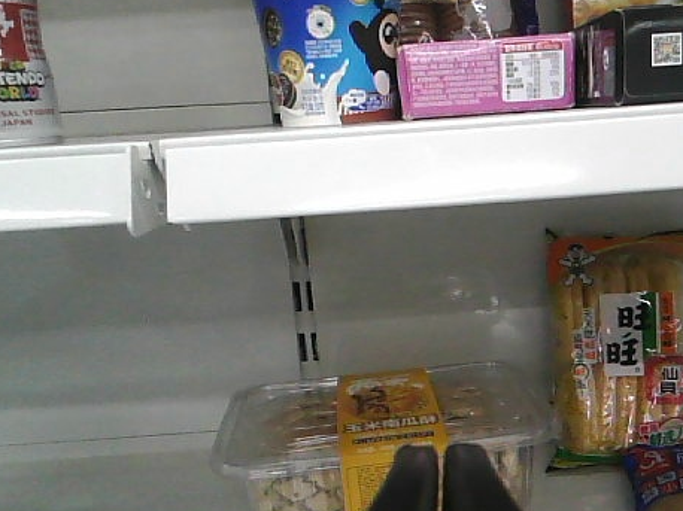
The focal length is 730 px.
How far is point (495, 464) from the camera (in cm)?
50.9
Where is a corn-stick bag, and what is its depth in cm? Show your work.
Pixel: (622, 371)
Endpoints: (620, 237), (625, 449)
Size in the image = √((625 - 620)² + (449 - 237)²) = 212 px
Physical size ≈ 18.2 cm
Depth = focal length · physical size / size in the image = 730 · 18.2 / 212 = 62.7 cm
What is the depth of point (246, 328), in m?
0.686
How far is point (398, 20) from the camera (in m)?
0.403
